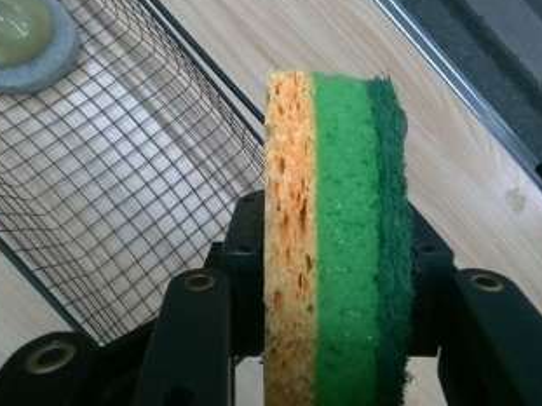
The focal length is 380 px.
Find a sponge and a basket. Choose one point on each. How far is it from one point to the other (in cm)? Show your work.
Sponge: pixel (337, 251), depth ≈ 6.7 cm
Basket: pixel (98, 169), depth ≈ 27.9 cm
Offset in the image plane ≈ 15.2 cm
Depth offset = 27.9 - 6.7 = 21.2 cm
Total distance = √(offset in the image plane² + depth offset²) = √(15.2² + 21.2²) = 26.1 cm
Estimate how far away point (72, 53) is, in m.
0.275
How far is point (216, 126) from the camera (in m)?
0.307
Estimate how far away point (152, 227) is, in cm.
28.2
